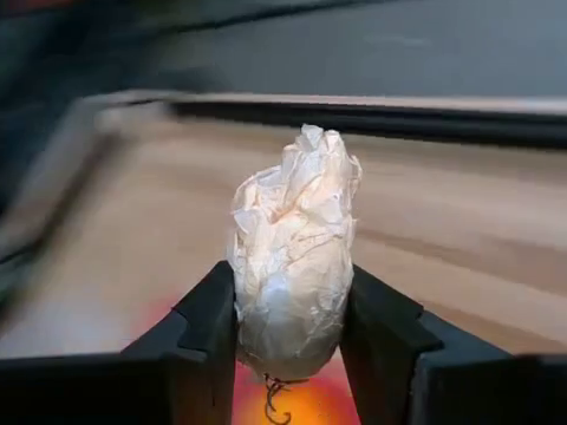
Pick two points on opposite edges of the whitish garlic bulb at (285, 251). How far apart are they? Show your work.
Actual span ≈ 3.0 cm
Edges: (231, 247), (351, 257)
Span in the image = √((351 - 231)² + (257 - 247)²) = 120 px
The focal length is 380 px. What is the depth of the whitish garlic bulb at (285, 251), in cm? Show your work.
Distance = focal length · actual span / span in the image = 380 · 3.0 / 120 = 9.5 cm
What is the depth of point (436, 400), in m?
0.05
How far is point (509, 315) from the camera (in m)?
0.23
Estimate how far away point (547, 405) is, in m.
0.04
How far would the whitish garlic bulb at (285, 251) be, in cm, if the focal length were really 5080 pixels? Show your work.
Distance = focal length · actual span / span in the image = 5080 · 3.0 / 120 = 127.0 cm
